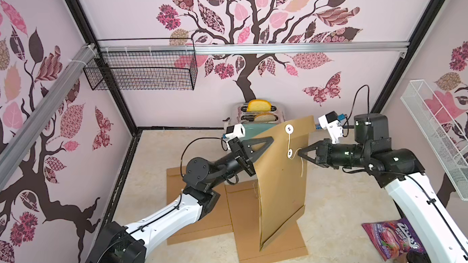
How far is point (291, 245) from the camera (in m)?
0.869
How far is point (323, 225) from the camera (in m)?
0.915
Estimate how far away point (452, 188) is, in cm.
72.3
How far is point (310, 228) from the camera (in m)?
0.907
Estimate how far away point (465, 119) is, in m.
0.731
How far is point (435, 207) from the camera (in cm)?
44.0
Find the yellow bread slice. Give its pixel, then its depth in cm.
(258, 105), 104.3 cm
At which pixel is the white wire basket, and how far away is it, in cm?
(458, 161), 77.0 cm
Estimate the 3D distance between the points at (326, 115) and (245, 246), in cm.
52.4
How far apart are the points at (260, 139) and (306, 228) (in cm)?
46.2
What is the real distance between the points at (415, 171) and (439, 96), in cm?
53.7
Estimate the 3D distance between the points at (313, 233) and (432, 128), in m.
0.553
